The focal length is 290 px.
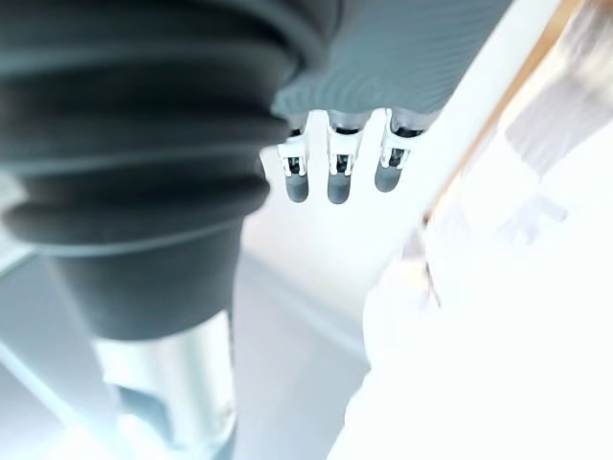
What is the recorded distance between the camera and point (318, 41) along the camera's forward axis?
63 millimetres

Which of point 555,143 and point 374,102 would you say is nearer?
point 374,102

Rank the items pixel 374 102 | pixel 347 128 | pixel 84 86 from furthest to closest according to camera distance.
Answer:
pixel 347 128 > pixel 374 102 > pixel 84 86

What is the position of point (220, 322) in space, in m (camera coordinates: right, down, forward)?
(-0.025, 0.026, 0.093)

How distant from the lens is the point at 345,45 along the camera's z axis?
0.238 ft

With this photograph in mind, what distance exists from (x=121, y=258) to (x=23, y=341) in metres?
1.483

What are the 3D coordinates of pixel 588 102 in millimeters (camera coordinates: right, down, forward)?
(148, -71, 144)

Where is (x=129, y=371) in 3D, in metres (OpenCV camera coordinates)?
(-0.049, 0.038, 0.084)

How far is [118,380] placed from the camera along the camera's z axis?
0.090 m

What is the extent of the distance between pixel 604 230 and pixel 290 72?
174 mm

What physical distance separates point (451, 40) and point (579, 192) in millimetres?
132

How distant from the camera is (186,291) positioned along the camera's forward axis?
0.069 metres

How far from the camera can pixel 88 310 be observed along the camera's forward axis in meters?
0.067

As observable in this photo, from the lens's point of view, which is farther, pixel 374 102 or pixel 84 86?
pixel 374 102

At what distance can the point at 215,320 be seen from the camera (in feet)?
0.291

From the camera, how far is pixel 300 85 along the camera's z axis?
0.279ft

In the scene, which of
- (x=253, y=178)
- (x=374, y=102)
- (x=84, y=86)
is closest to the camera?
(x=84, y=86)

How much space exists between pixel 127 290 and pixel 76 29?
0.048 meters

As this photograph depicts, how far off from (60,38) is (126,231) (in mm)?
31

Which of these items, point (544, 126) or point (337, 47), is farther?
point (544, 126)

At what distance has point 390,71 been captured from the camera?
0.084 m

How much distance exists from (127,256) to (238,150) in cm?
3.2

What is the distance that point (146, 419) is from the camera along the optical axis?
0.094 m
